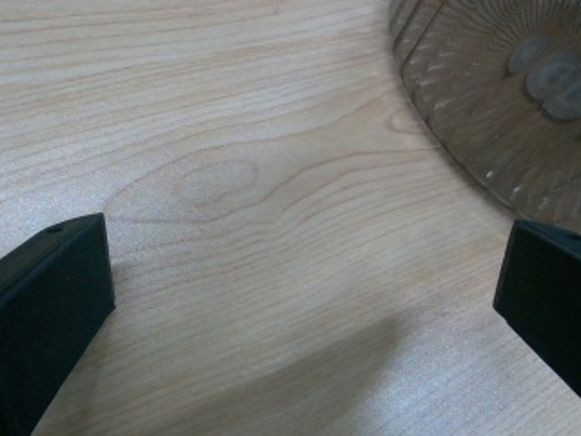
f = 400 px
> Which one is deeper in the image, pixel (385, 375) or pixel (316, 168)?
Pixel (316, 168) is further away.
> i need the depth for pixel (365, 128)
Around 13.8 cm.
> Compare the depth of pixel (500, 217) and pixel (327, 420). Which is farther?
I think pixel (500, 217).
> How distant is pixel (327, 420) from pixel (500, 217)?
9.0 cm or so.
> Camera distance of pixel (180, 262)?
Roughly 10.1 cm.
